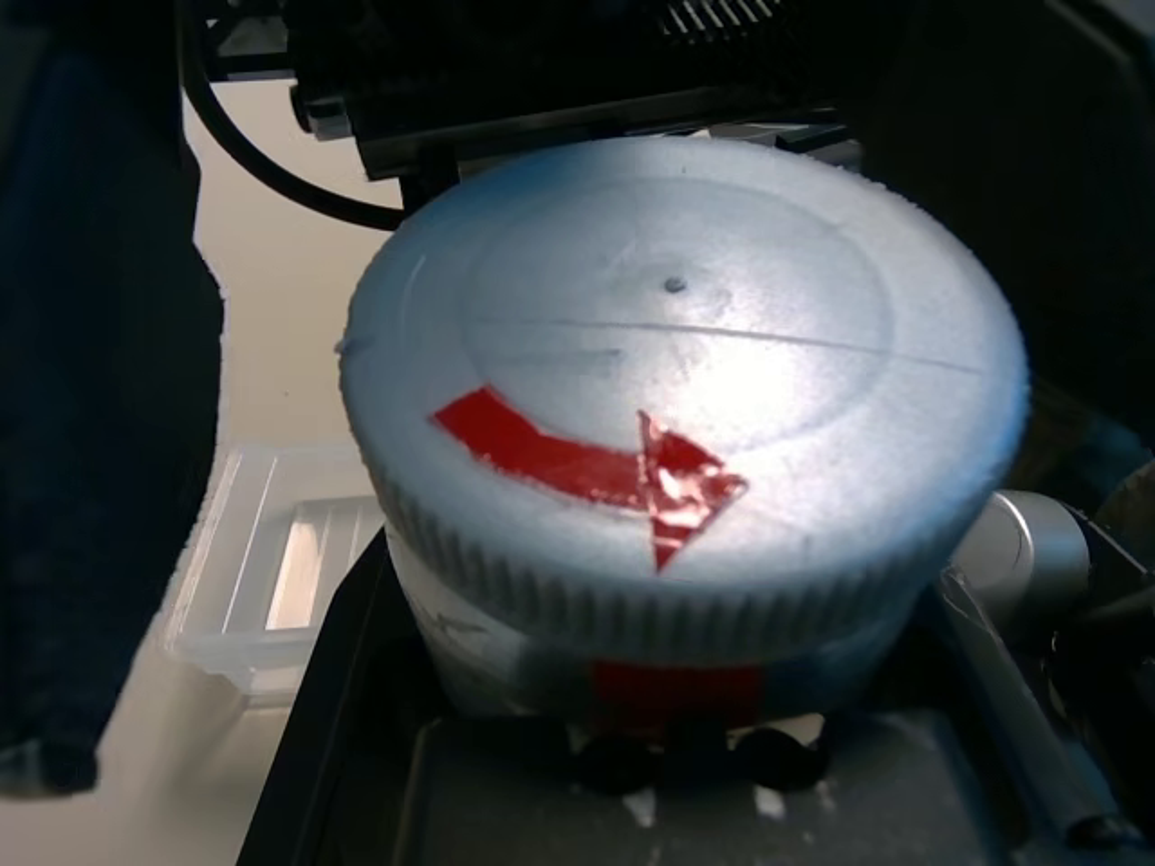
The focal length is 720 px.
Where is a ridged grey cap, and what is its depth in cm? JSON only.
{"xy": [740, 298], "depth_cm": 6.7}
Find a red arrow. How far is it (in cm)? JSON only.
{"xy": [675, 482], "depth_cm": 5.5}
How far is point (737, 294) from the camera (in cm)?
6.7
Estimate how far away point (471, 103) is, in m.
0.113
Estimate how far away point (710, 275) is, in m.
0.069
